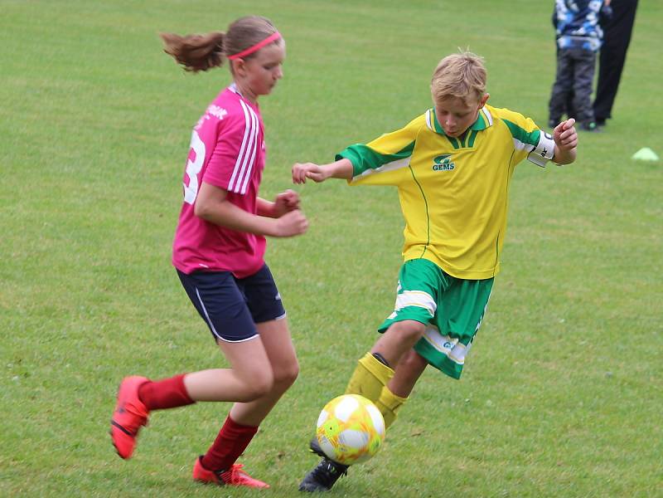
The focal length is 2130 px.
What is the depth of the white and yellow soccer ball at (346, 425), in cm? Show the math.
Edge pixels: (350, 394), (350, 465)
True size ≈ 28.7 cm
Size in pixels = 465 − 394 = 71 px
Distance from the camera = focal length × true size ÷ size in pixels = 2130 × 28.7 ÷ 71 = 861.0 cm
